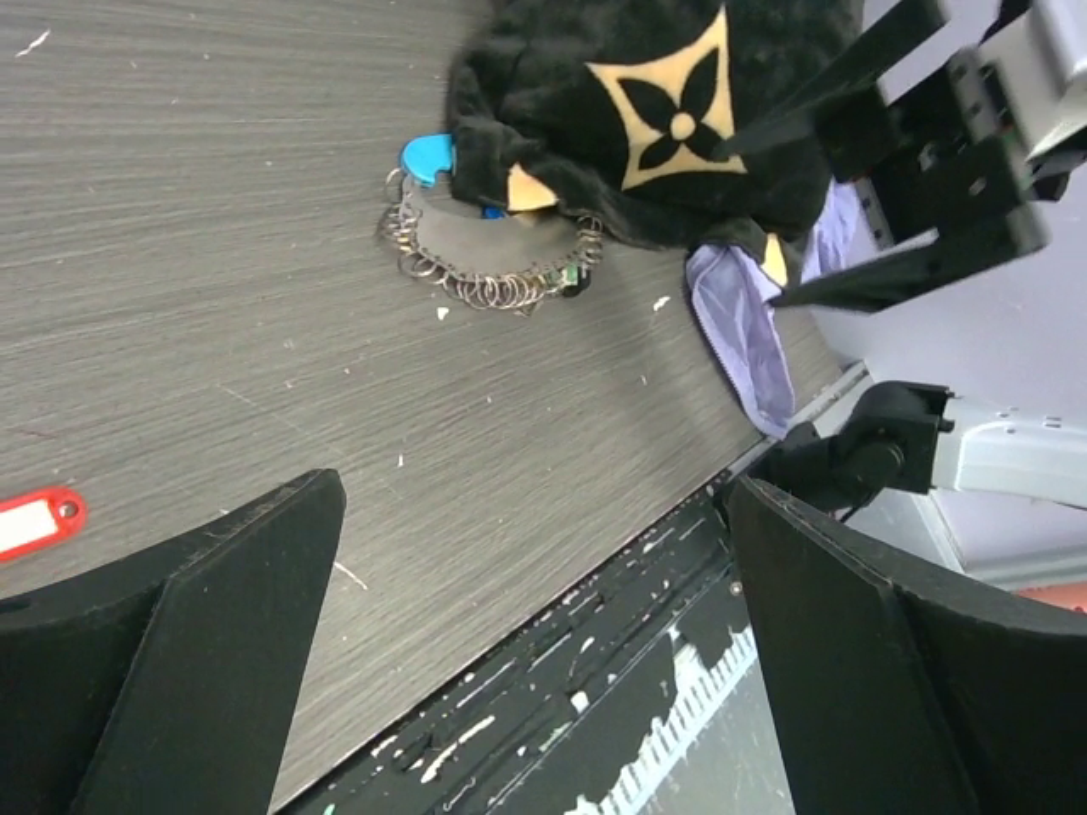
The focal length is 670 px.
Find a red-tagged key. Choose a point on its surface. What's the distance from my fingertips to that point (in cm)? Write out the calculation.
Where the fingertips would meet: pixel (533, 485), depth ≈ 14.9 cm
Red-tagged key: pixel (39, 518), depth ≈ 25.5 cm
Forward = object depth - fingertip depth = 25.5 - 14.9 = 10.6 cm
Right of the fingertips ≈ -19.3 cm
Down from the fingertips ≈ 2.5 cm
Total distance = √(forward² + right² + down²) = √(10.6² + (-19.3)² + 2.5²) = 22.2 cm
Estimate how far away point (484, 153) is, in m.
0.474
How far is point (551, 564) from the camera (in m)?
0.412
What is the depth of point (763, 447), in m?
0.612
